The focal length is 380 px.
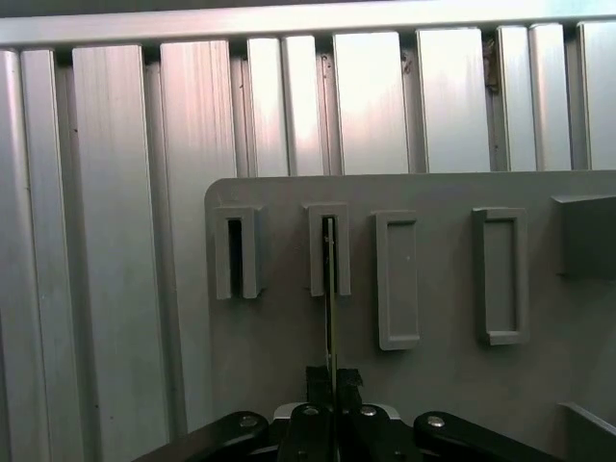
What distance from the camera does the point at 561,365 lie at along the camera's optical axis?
17.3 centimetres

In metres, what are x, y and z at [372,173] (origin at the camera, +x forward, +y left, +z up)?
(0.175, -0.030, 0.029)

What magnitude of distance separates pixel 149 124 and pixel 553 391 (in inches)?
8.75

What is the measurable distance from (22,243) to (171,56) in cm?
10.9

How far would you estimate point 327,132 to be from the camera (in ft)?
0.579

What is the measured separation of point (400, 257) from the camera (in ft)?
0.535

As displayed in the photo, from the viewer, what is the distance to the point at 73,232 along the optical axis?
172 millimetres

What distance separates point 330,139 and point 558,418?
0.165 metres

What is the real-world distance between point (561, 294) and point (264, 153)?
15.0cm

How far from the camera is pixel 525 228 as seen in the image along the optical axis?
16.3 centimetres

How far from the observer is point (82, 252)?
17.2 centimetres

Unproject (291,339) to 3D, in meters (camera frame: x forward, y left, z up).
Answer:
(0.168, 0.007, -0.045)

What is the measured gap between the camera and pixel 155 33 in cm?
17.2

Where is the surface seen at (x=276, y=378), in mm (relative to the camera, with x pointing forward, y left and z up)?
(168, 13, -63)

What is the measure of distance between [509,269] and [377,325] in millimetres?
62

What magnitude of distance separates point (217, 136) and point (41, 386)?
0.139 m

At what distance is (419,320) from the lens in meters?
0.169

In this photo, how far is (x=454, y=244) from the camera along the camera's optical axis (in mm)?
168
